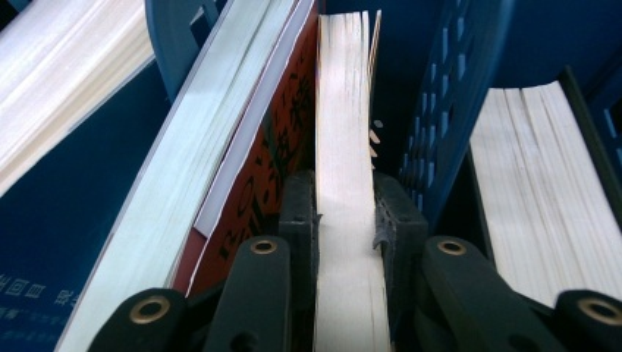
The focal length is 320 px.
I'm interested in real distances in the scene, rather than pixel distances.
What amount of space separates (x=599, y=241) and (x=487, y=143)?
4.5 centimetres

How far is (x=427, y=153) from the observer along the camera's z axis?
0.418ft

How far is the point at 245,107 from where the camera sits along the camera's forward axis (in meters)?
0.092

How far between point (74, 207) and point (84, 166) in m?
0.014

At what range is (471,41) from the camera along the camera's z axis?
8.7 centimetres

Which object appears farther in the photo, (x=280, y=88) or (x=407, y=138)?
(x=407, y=138)

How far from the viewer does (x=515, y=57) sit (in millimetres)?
152

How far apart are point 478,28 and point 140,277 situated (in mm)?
99

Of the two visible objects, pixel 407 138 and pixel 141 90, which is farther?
pixel 407 138

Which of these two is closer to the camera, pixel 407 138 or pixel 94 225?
pixel 94 225

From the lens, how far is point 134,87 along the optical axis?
103 millimetres

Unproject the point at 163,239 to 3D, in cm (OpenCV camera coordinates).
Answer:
(-3.3, 1.4, 7.1)

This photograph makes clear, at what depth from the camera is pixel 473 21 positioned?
87mm

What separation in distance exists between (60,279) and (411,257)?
11.3cm

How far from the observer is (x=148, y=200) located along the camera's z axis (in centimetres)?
7.7

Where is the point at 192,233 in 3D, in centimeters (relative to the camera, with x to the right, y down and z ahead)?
(-2.7, 1.3, 7.3)

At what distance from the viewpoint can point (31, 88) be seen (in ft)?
0.329
